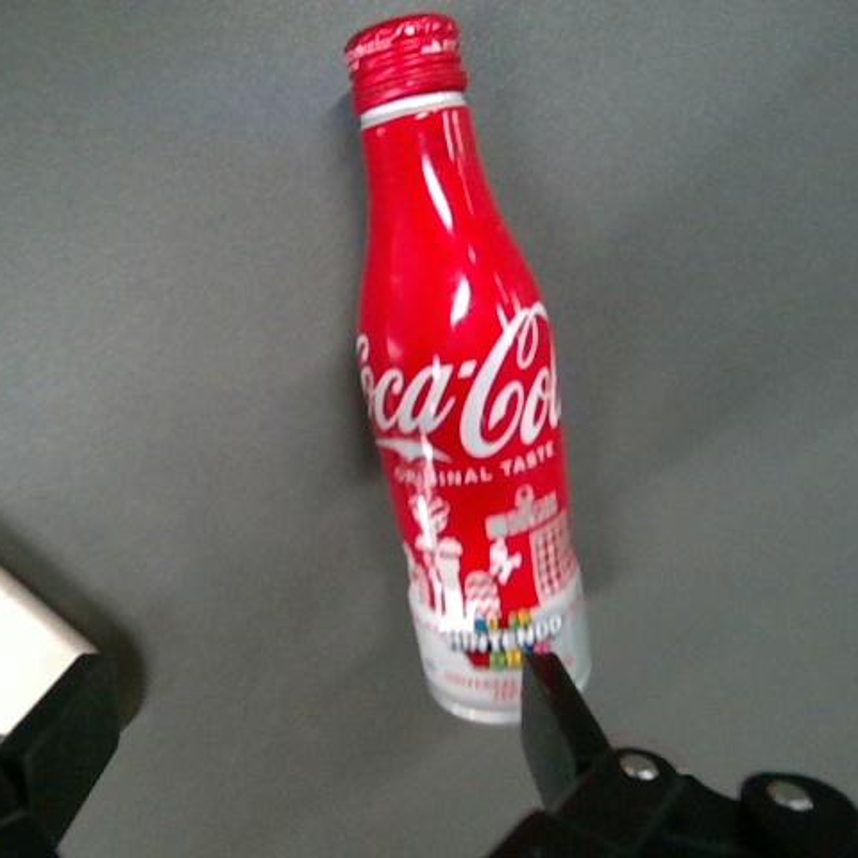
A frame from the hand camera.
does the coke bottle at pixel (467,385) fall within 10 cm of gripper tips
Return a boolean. True
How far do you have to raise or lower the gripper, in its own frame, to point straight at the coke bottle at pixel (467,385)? Up by 6.2 cm
